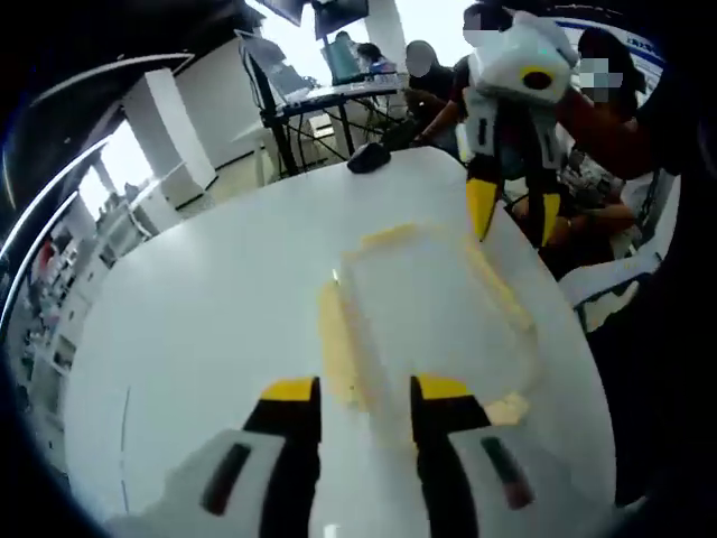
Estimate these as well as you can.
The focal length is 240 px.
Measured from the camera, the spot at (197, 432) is 14.8 centimeters away.
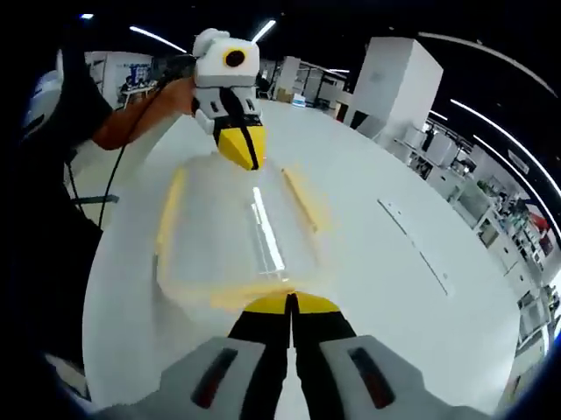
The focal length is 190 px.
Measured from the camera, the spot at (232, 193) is 32.0 centimeters away.
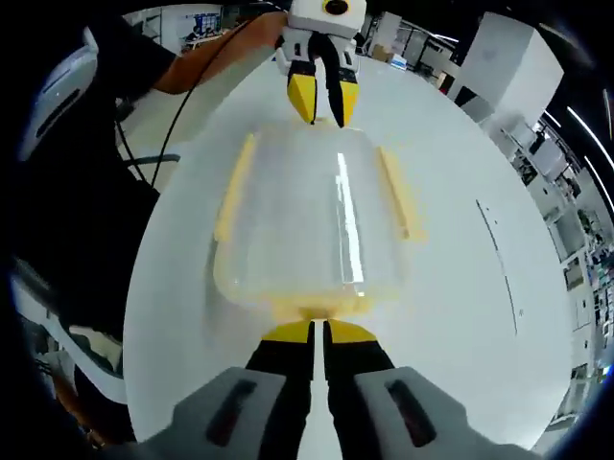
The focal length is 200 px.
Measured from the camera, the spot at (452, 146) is 45.7 centimeters away.
